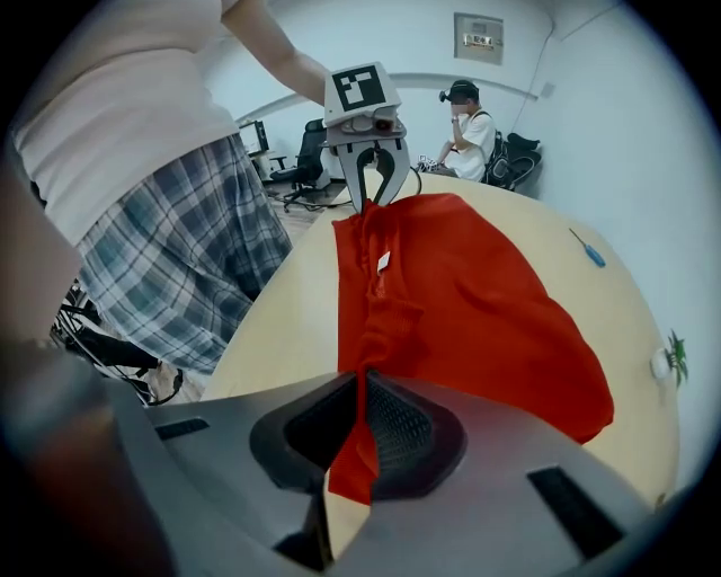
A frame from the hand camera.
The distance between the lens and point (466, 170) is 1.026 m.
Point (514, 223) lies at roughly 0.275 m from the camera.
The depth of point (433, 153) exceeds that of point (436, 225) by 1.403 m.
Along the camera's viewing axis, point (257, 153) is 1.725 m out.
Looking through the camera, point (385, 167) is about 0.214 m away.
